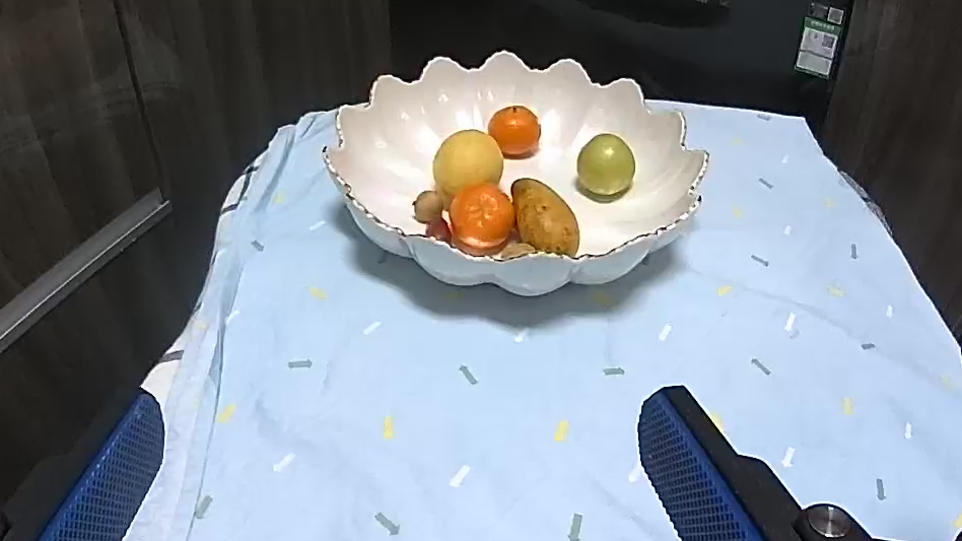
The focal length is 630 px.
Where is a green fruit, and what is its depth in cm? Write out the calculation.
Pixel: (604, 164)
Edges: (606, 133), (606, 202)
Apparent size = 202 − 133 = 69 px
Actual size ≈ 5.4 cm
Distance from the camera = focal length × actual size ÷ apparent size = 630 × 5.4 ÷ 69 = 49.3 cm
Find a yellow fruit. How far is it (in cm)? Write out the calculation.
Pixel: (467, 161)
Edges: (432, 178), (498, 147)
Apparent size = √((498 − 432)² + (178 − 147)²) = 73 px
Actual size ≈ 5.5 cm
Distance from the camera = focal length × actual size ÷ apparent size = 630 × 5.5 ÷ 73 = 47.5 cm
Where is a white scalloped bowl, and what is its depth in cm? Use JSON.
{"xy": [653, 149], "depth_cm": 48.0}
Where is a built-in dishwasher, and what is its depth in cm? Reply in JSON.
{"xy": [612, 7], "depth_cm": 67.6}
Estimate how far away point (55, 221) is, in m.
0.521
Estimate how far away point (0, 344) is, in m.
0.488
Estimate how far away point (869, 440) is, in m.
0.281
